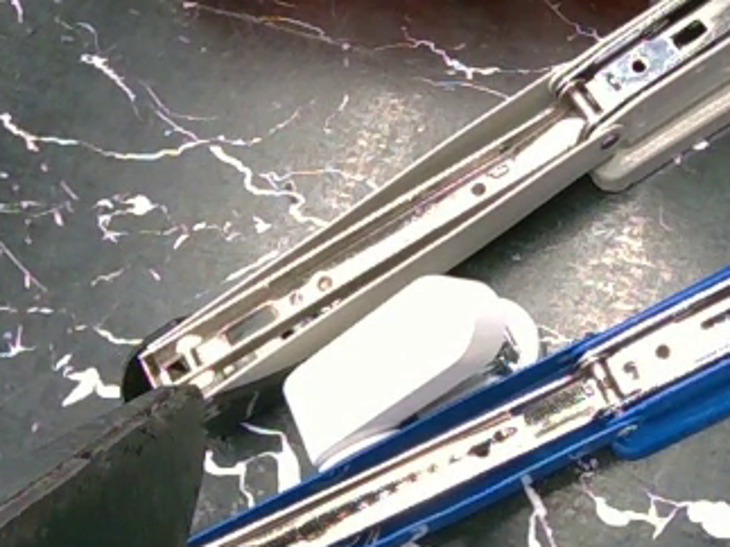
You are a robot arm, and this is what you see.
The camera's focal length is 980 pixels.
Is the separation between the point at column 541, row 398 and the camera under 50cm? yep
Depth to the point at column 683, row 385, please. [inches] 8.7
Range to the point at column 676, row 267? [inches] 9.9
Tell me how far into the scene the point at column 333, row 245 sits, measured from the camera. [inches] 10.3
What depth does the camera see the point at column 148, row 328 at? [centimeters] 30.2
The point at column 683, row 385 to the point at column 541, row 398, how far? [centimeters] 3.4
